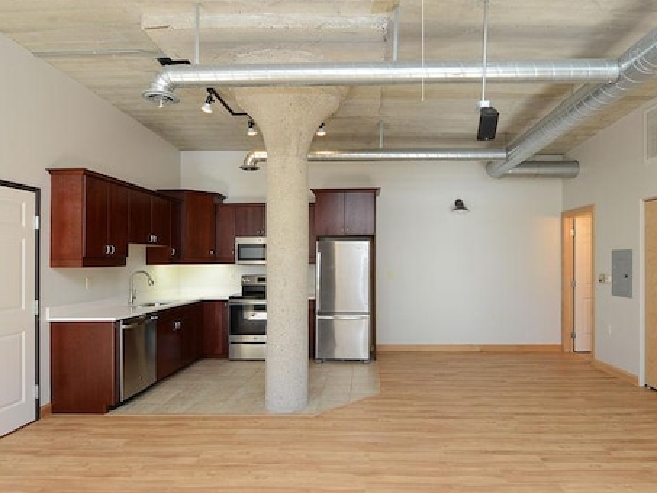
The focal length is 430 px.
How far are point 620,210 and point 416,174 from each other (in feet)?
9.37

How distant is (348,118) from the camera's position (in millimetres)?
5305

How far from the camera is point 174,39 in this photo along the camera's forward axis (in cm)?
351

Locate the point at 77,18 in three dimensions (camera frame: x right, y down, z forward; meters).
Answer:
(-1.87, -1.70, 3.45)

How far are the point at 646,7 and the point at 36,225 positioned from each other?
519 centimetres

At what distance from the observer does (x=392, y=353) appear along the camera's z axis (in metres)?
6.59

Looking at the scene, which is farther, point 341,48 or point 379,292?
point 379,292

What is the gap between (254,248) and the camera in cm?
650

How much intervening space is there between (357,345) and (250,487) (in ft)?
11.0

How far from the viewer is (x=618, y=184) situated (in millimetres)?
5127

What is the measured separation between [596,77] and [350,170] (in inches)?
161

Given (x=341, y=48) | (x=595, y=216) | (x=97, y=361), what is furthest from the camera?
(x=595, y=216)

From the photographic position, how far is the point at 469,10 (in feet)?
10.2

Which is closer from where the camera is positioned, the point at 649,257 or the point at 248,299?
the point at 649,257

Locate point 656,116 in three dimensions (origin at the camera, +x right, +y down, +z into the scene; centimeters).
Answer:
(352, -139, 443)

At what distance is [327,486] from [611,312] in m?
4.53

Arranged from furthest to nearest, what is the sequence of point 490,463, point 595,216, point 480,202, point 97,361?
1. point 480,202
2. point 595,216
3. point 97,361
4. point 490,463

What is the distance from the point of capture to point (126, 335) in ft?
14.2

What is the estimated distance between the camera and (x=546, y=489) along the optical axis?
2.56 m

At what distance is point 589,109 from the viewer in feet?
12.2

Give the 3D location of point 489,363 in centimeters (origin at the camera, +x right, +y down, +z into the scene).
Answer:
(228, 166, 586)

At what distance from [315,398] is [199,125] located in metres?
3.75

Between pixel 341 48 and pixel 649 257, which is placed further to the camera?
pixel 649 257
